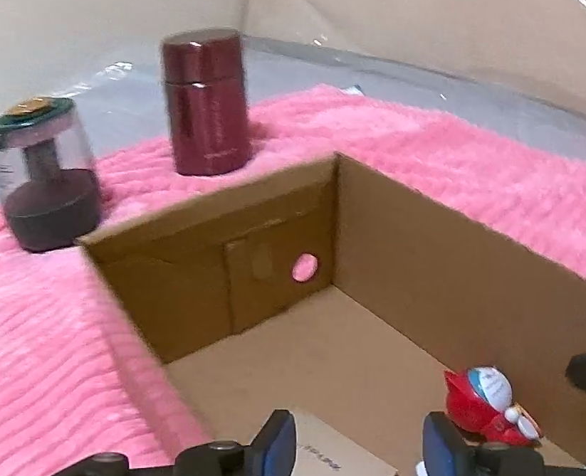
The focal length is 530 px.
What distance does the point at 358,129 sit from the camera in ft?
2.631

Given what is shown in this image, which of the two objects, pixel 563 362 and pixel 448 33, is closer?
pixel 563 362

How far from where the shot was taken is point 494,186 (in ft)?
2.077

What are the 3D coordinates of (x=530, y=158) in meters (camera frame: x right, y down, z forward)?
(0.338, -0.122, 0.711)

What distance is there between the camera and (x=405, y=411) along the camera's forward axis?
0.352 m

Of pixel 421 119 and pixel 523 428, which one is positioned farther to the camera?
pixel 421 119

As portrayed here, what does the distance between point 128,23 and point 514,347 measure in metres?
1.326

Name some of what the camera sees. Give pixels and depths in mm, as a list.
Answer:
- open cardboard box (446, 268): 356 mm
- flat beige box (339, 474): 299 mm
- dark-lidded jar (43, 176): 549 mm
- maroon canister (204, 104): 674 mm

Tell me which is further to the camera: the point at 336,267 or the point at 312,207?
the point at 336,267

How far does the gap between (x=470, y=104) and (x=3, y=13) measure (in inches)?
42.87

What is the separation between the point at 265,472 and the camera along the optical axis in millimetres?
106

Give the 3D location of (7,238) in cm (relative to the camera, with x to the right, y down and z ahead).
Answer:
(-36.0, -0.8, 60.0)

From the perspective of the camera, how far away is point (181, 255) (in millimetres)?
360

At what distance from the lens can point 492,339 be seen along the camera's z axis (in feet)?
1.114

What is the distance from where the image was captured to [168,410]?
233 mm

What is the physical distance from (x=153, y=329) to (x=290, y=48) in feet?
3.914

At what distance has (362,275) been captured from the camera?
17.32 inches

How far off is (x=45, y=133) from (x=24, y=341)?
0.232 meters
